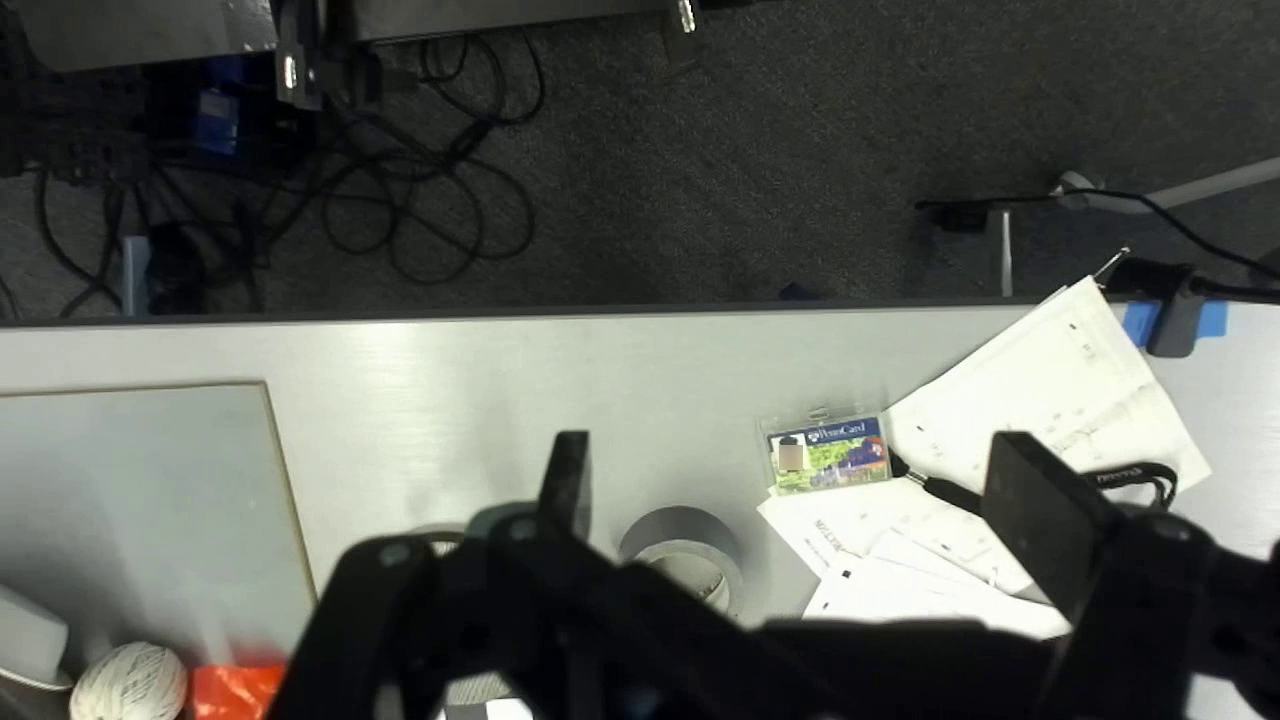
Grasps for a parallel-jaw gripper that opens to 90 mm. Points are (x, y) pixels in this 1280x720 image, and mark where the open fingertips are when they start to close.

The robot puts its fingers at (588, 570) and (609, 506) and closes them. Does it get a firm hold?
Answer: No

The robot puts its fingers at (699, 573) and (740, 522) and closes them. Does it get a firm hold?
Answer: Yes

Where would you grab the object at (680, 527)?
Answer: [[684, 558], [733, 511]]

